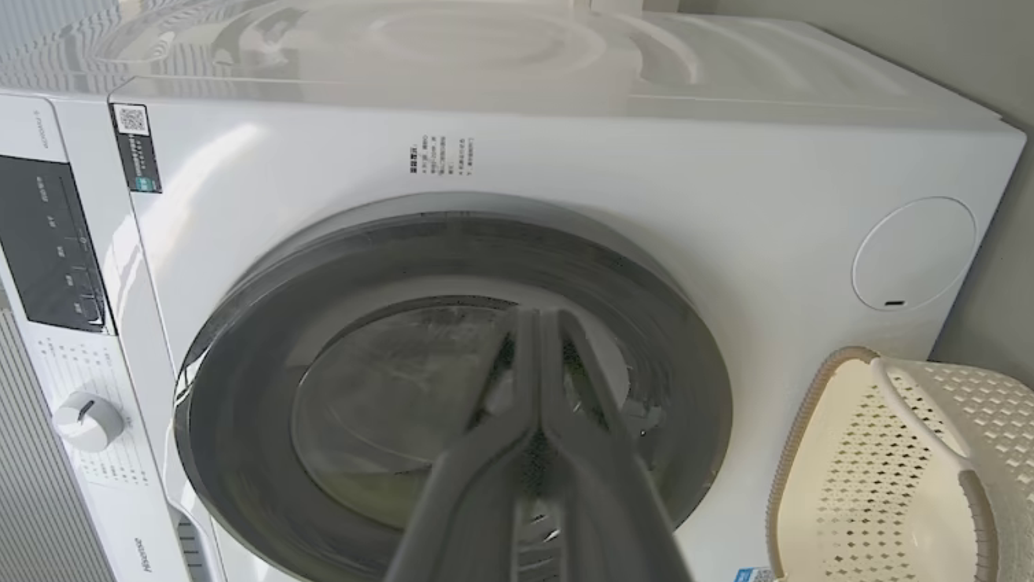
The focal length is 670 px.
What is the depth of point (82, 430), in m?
0.547
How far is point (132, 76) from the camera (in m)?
0.468
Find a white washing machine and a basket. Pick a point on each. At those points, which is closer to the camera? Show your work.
White washing machine: at (291, 179), depth ≈ 46.3 cm
Basket: at (919, 556), depth ≈ 60.4 cm
Comparison: 46.3 < 60.4
Closer: white washing machine
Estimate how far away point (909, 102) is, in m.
0.514
